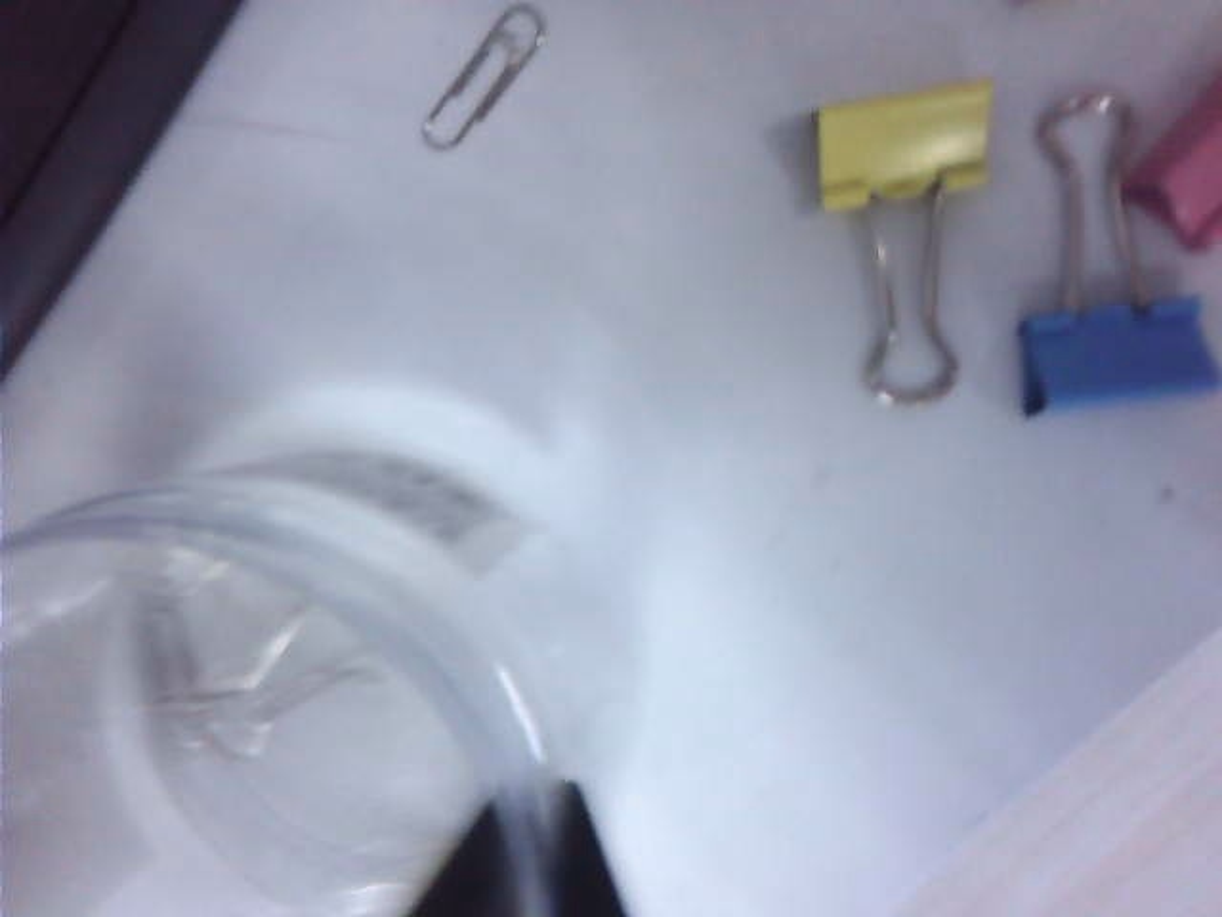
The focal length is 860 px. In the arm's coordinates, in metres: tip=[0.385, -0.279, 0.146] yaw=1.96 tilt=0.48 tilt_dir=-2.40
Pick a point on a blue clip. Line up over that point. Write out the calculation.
Blue clip: at (1121, 352)
Spot straight below the gripper: (639, 646)
Error right in the picture ≈ 0.075 m
Error up in the picture ≈ 0.054 m
Picture right, in the arm's axes = (cos(yaw), sin(yaw)) = (cos(1.96), sin(1.96)) = (-0.379, 0.925)
Picture up, in the arm's axes = (-sin(yaw), cos(yaw)) = (-0.925, -0.379)
Move = error right * picture right + error up * picture up = 0.075 * (-0.379, 0.925) + 0.054 * (-0.925, -0.379) = (-0.078, 0.049) m
New position = tip + move = (0.385, -0.279) + (-0.078, 0.049) = (0.307, -0.230) m
Length of the move = sqrt((-0.078)^2 + 0.049^2) = 0.092 m
Lined up before moving (within 0.02 m)? 0.092 >= 0.02, so no
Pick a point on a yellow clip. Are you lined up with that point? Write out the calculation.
Yellow clip: at (884, 144)
Spot straight below the gripper: (639, 646)
Error right in the picture ≈ 0.038 m
Error up in the picture ≈ 0.085 m
Picture right, in the arm's axes = (cos(yaw), sin(yaw)) = (cos(1.96), sin(1.96)) = (-0.379, 0.925)
Picture up, in the arm's axes = (-sin(yaw), cos(yaw)) = (-0.925, -0.379)
Move = error right * picture right + error up * picture up = 0.038 * (-0.379, 0.925) + 0.085 * (-0.925, -0.379) = (-0.093, 0.003) m
New position = tip + move = (0.385, -0.279) + (-0.093, 0.003) = (0.292, -0.276) m
Length of the move = sqrt((-0.093)^2 + 0.003^2) = 0.093 m
Lined up (within 0.02 m)? 0.093 >= 0.02, so no
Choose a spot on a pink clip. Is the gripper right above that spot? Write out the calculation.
Pink clip: at (1177, 180)
Spot straight below the gripper: (639, 646)
Error right in the picture ≈ 0.080 m
Error up in the picture ≈ 0.080 m
Picture right, in the arm's axes = (cos(yaw), sin(yaw)) = (cos(1.96), sin(1.96)) = (-0.379, 0.925)
Picture up, in the arm's axes = (-sin(yaw), cos(yaw)) = (-0.925, -0.379)
Move = error right * picture right + error up * picture up = 0.080 * (-0.379, 0.925) + 0.080 * (-0.925, -0.379) = (-0.104, 0.044) m
New position = tip + move = (0.385, -0.279) + (-0.104, 0.044) = (0.281, -0.235) m
Length of the move = sqrt((-0.104)^2 + 0.044^2) = 0.113 m
Lined up (within 0.02 m)? 0.113 >= 0.02, so no
